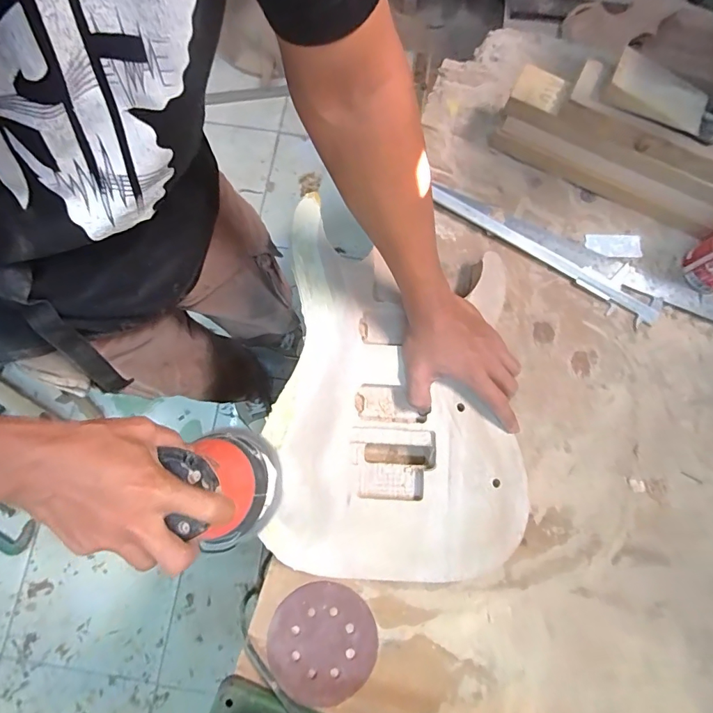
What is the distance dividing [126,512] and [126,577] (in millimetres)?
1054

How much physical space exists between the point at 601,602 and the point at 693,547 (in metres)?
0.13

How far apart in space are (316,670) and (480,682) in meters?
0.18

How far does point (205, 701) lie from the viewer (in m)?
1.08

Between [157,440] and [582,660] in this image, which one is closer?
[157,440]

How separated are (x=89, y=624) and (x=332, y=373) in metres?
1.11

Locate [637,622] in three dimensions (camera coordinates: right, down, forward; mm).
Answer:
(317, 300, 499)

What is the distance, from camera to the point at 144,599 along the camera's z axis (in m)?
1.14

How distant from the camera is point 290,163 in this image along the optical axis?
55.88 inches

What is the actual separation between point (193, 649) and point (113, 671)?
196 millimetres

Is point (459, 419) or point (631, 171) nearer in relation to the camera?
point (459, 419)

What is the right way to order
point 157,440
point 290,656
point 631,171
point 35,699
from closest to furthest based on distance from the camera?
point 157,440
point 290,656
point 631,171
point 35,699

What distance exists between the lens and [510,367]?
502 millimetres

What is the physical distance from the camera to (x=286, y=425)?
49.7cm

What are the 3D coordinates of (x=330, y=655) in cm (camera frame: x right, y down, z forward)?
(-2.9, 32.7, 48.4)

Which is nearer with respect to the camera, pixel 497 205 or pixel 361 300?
pixel 361 300

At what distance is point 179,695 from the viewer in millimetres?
1084

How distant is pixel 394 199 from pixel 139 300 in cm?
28.1

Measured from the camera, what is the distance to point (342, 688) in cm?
47.7

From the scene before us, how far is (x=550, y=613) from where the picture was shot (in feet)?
1.63

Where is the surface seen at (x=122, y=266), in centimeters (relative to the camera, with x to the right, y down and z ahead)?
(-21.2, -8.2, 40.1)

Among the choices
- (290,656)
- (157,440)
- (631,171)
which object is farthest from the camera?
(631,171)

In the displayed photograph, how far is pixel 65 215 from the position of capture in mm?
296
